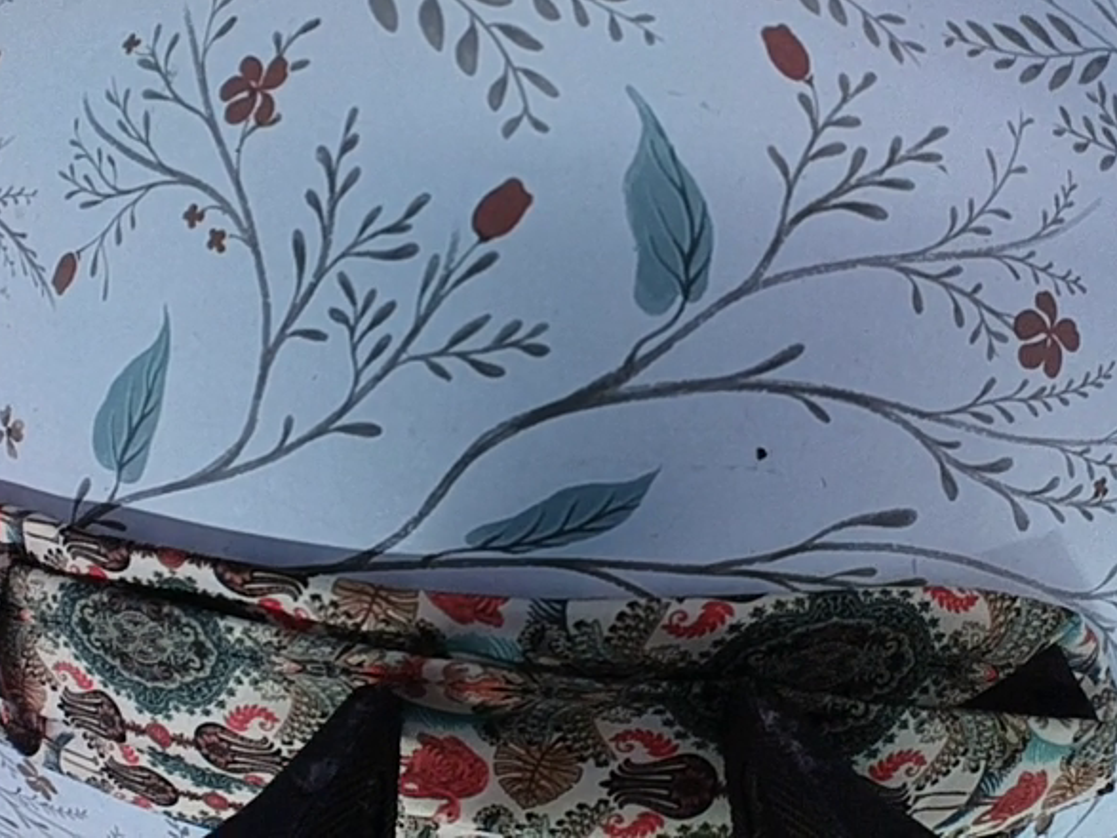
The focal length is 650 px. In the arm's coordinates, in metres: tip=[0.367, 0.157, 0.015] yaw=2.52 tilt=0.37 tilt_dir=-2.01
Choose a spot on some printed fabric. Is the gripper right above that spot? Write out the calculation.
Printed fabric: at (166, 677)
Where the gripper would land: (561, 708)
Offset right in the picture ≈ -0.071 m
Offset up in the picture ≈ 0.001 m
Picture right, in the arm's axes = (cos(yaw), sin(yaw)) = (cos(2.52), sin(2.52)) = (-0.813, 0.582)
Picture up, in the arm's axes = (-sin(yaw), cos(yaw)) = (-0.582, -0.813)
Move = offset right × picture right + offset up × picture up = -0.071 × (-0.813, 0.582) + 0.001 × (-0.582, -0.813) = (0.057, -0.042) m
Goal = tip + move = (0.367, 0.157) + (0.057, -0.042) = (0.424, 0.115) m
Length of the move = √(0.057² + (-0.042)²) = 0.071 m
Lined up (within 0.02 m)? 0.071 ≥ 0.02, so no
